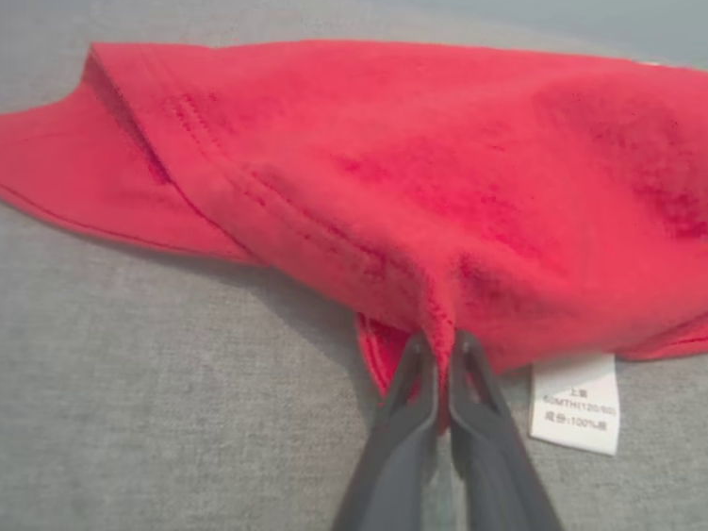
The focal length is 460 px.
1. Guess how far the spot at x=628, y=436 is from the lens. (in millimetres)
118 mm
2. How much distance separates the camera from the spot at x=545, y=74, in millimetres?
141 mm
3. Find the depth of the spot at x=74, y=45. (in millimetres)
243 mm
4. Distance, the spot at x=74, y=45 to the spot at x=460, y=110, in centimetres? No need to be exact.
20 cm
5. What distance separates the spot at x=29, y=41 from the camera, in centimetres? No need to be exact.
24 cm
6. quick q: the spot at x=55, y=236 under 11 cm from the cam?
no
